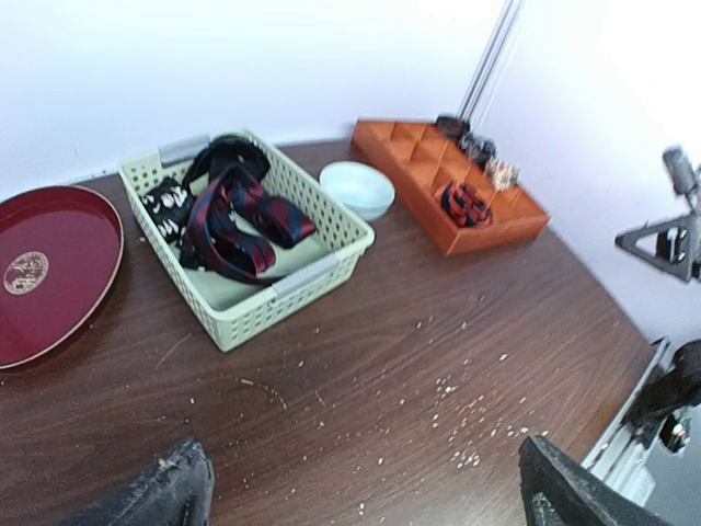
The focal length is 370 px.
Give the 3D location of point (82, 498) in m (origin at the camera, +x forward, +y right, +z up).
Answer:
(0.225, -0.252, -0.203)

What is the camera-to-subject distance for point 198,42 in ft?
1.489

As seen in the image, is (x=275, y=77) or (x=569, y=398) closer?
(x=569, y=398)

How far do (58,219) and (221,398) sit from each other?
1.204ft

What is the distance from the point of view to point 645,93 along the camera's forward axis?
1.639 feet

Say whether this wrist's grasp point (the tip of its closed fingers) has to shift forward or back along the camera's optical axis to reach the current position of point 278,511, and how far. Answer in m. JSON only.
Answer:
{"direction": "forward", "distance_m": 0.185}

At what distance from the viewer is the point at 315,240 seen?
490mm

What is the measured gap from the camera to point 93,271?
37.4 centimetres

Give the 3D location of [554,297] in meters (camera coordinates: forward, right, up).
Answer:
(0.566, 0.328, -0.040)

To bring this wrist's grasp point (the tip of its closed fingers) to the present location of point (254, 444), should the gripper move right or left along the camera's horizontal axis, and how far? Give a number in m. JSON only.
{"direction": "left", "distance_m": 0.102}

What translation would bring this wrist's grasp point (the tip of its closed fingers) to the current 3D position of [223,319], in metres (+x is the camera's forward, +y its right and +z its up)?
(0.208, -0.119, 0.013)

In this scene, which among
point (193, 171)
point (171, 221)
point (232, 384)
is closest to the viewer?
point (232, 384)

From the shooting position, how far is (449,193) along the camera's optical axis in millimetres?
539

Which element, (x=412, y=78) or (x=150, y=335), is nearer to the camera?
(x=150, y=335)

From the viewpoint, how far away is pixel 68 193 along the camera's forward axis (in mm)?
417

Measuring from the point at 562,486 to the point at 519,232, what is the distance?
2.024 feet

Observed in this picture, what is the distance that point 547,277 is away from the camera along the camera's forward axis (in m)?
0.595

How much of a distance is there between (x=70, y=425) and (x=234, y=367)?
0.189 meters

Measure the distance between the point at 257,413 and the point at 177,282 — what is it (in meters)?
0.169

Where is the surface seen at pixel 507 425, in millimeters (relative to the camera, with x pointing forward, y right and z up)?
(390, 175, -180)

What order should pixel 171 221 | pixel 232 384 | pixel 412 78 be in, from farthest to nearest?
pixel 412 78, pixel 171 221, pixel 232 384

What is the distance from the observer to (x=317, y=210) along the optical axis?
1.538 ft

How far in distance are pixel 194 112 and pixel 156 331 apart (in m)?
0.386

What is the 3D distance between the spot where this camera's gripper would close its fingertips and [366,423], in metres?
0.283

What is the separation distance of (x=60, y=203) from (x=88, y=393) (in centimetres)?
31.1

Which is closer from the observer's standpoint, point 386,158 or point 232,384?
point 232,384

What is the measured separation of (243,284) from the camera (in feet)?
1.291
